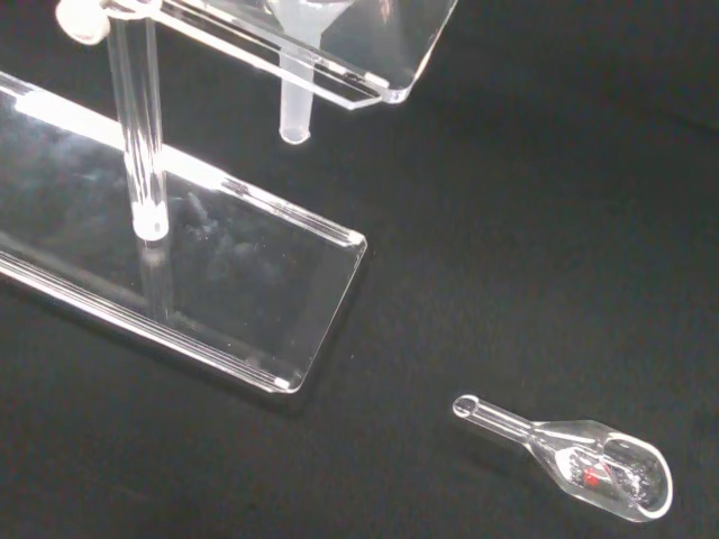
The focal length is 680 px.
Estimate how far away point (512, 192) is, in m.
0.405
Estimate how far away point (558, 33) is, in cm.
48.5
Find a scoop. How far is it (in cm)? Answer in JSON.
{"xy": [580, 459], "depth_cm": 31.9}
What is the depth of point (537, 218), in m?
0.399
